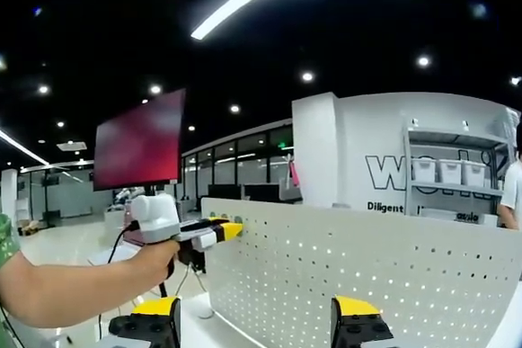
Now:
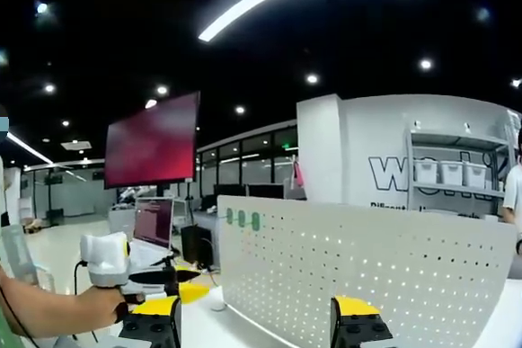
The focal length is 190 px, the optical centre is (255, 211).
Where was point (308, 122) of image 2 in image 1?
[304, 121]
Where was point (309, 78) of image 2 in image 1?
[304, 76]
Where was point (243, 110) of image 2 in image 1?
[237, 109]
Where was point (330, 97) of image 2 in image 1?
[326, 95]
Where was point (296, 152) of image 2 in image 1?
[291, 151]
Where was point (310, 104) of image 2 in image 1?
[305, 103]
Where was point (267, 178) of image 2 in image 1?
[262, 178]
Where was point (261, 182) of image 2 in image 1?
[257, 181]
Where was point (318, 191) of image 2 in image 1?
[314, 190]
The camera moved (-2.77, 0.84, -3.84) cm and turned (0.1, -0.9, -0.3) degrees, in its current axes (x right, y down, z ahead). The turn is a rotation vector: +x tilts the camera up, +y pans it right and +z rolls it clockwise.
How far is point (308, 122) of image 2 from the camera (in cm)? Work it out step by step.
Match in image 1: (304, 121)
Lens distortion: too large to triangulate
Estimated depth ≈ 261.4 cm
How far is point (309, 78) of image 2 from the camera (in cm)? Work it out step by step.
Match in image 1: (304, 76)
Lens distortion: too large to triangulate
Estimated depth ≈ 196.6 cm
